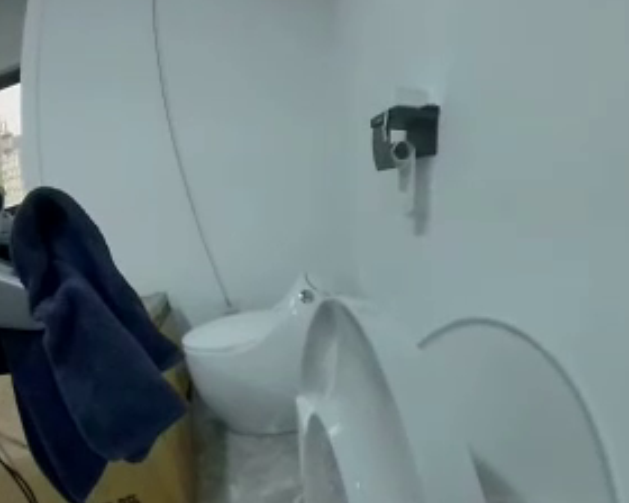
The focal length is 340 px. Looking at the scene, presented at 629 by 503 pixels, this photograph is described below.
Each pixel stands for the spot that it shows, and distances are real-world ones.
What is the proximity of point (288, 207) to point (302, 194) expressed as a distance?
0.091 meters

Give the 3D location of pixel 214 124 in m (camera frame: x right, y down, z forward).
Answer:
(-0.478, -0.595, 1.745)

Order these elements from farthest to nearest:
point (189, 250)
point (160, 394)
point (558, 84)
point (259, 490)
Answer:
point (189, 250)
point (259, 490)
point (558, 84)
point (160, 394)

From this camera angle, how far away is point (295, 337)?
3.980ft

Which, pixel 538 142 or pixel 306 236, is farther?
pixel 306 236

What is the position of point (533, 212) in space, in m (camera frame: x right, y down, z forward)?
(0.317, -0.080, 0.459)

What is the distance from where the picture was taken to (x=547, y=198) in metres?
0.431

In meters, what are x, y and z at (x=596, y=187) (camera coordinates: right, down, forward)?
(0.332, -0.109, 0.343)

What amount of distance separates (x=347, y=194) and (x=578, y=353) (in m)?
1.272

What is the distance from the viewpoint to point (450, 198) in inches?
27.89

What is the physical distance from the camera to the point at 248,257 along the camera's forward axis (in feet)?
5.905

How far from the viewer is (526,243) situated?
0.475 meters

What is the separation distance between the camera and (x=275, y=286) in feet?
5.971

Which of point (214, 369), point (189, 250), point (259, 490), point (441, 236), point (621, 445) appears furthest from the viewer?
point (189, 250)

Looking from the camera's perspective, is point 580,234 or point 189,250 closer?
point 580,234

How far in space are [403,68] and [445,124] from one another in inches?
12.19

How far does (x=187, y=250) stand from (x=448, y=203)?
1382mm

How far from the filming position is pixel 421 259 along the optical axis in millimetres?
866

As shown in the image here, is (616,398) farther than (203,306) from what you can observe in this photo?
No

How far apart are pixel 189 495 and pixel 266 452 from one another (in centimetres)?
33.6

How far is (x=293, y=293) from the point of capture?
128.7 centimetres

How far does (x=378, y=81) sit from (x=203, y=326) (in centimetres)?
108.7

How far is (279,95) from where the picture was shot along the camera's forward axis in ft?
5.781
